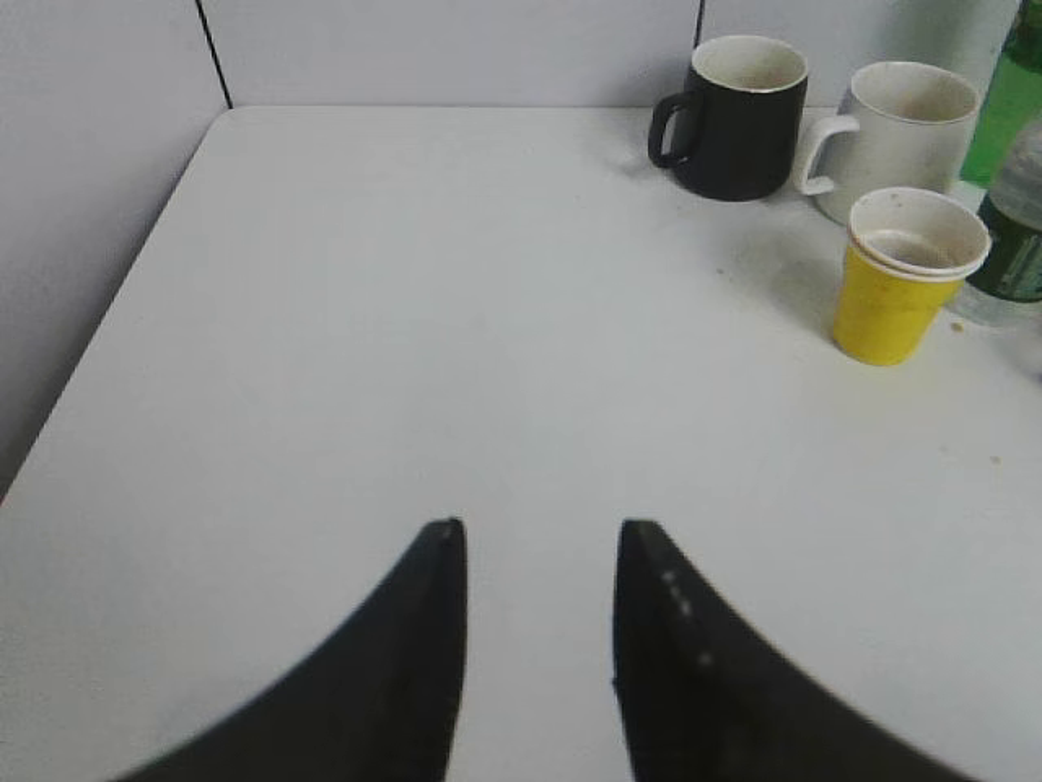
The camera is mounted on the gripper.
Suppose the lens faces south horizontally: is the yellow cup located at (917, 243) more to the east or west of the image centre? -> west
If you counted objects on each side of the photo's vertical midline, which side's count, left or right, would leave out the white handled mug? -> left
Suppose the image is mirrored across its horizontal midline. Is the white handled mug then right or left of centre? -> right
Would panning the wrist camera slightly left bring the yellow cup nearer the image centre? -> no
